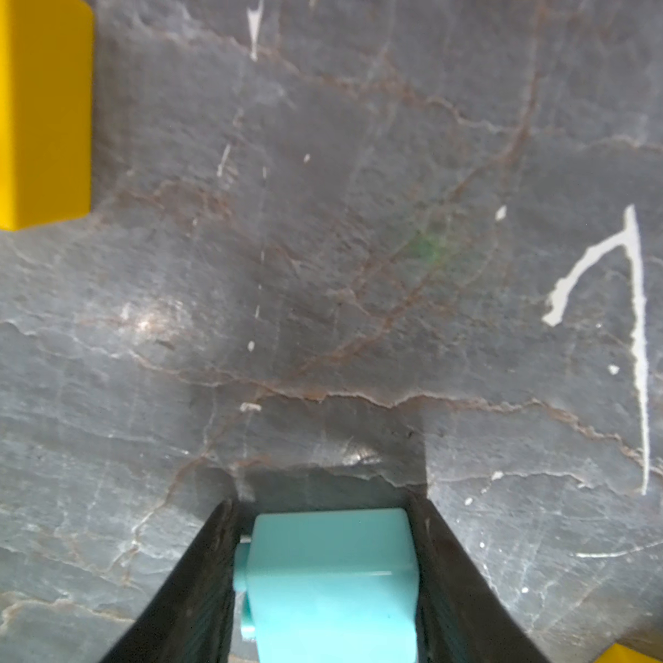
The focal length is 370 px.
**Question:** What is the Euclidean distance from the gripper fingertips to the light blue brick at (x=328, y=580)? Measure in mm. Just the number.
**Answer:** 15

